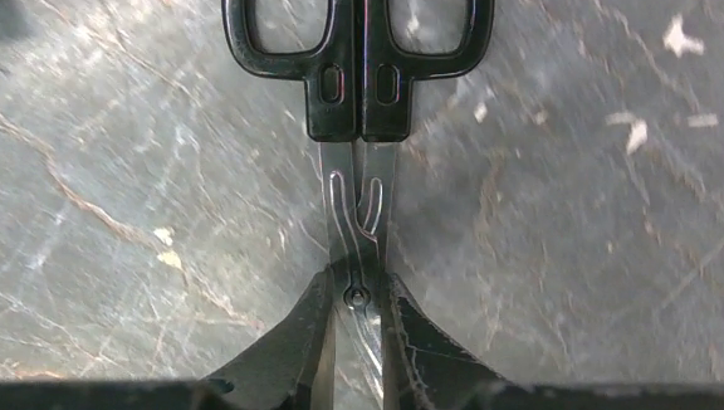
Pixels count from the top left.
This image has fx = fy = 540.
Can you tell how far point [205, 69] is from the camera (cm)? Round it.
13 centimetres
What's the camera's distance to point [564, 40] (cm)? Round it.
13 centimetres
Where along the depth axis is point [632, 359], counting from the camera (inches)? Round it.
6 inches
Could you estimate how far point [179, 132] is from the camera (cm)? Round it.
14 centimetres
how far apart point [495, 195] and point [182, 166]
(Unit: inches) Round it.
3 inches
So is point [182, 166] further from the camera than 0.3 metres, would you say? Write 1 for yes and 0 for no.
0
